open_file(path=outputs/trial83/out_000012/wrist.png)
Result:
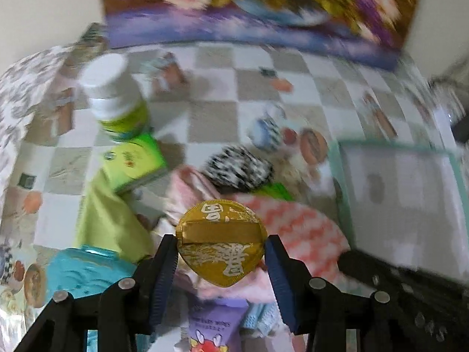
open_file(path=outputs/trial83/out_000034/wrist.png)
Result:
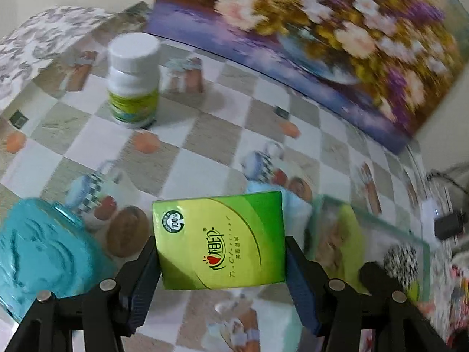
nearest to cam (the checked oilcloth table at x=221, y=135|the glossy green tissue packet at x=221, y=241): The glossy green tissue packet.
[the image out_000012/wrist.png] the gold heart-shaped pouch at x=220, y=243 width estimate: 51 mm.
